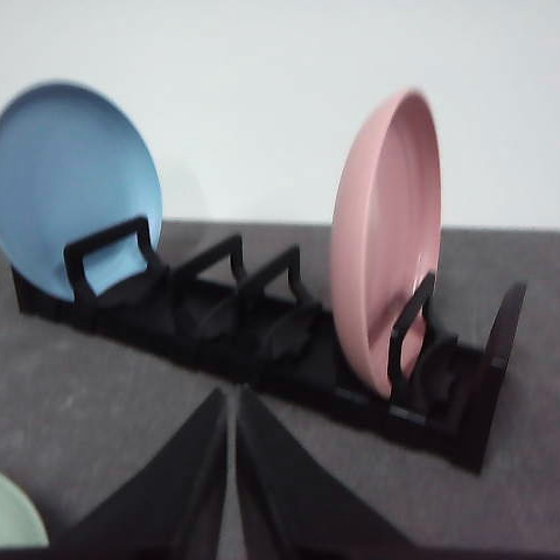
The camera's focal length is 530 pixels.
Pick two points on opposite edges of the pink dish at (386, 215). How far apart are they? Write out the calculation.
Physical span ≈ 17.5 cm
Edge pixels: (386, 102), (386, 397)
Span in the image = 397 - 102 = 295 px
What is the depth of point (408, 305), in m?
0.347
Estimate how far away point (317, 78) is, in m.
0.657
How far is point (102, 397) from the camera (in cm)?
38.1
